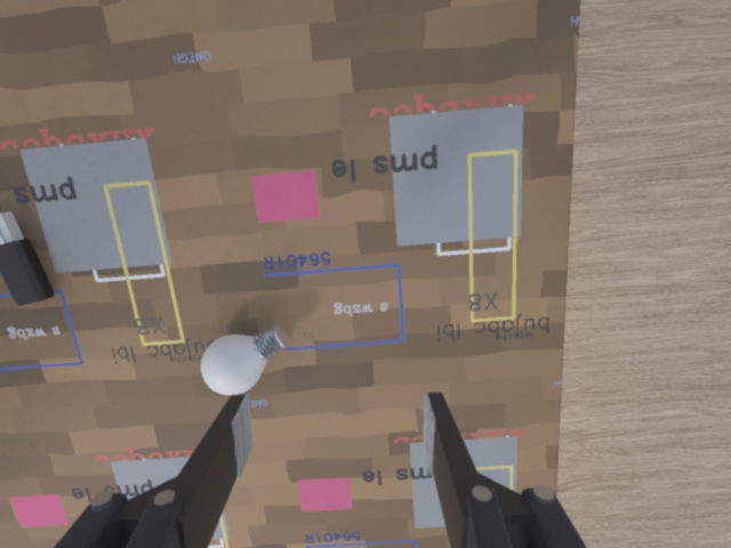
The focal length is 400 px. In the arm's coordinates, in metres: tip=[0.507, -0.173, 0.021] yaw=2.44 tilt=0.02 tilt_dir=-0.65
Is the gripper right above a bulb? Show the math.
Bulb: pixel (240, 360)
Going straight down, the gripper lands at: (349, 332)
Error right in the picture ≈ -0.054 m
Error up in the picture ≈ -0.004 m
Picture right, in the arm's axes = (cos(yaw), sin(yaw)) = (cos(2.44), sin(2.44)) = (-0.764, 0.645)
Picture up, in the arm's axes = (-sin(yaw), cos(yaw)) = (-0.645, -0.764)
Move = error right * picture right + error up * picture up = -0.054 * (-0.764, 0.645) + (-0.004) * (-0.645, -0.764) = (0.044, -0.032) m
Target = tip + move = (0.507, -0.173) + (0.044, -0.032) = (0.551, -0.205) m
Distance to move = sqrt(0.044^2 + (-0.032)^2) = 0.054 m
Lined up (within 0.02 m)? 0.054 >= 0.02, so no
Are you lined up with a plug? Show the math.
Plug: pixel (21, 265)
Going straight down, the gripper lands at: (349, 332)
Error right in the picture ≈ -0.170 m
Error up in the picture ≈ 0.043 m
Picture right, in the arm's axes = (cos(yaw), sin(yaw)) = (cos(2.44), sin(2.44)) = (-0.764, 0.645)
Picture up, in the arm's axes = (-sin(yaw), cos(yaw)) = (-0.645, -0.764)
Move = error right * picture right + error up * picture up = -0.170 * (-0.764, 0.645) + 0.043 * (-0.645, -0.764) = (0.102, -0.143) m
Target = tip + move = (0.507, -0.173) + (0.102, -0.143) = (0.609, -0.316) m
Distance to move = sqrt(0.102^2 + (-0.143)^2) = 0.176 m
Lined up (within 0.02 m)? 0.176 >= 0.02, so no
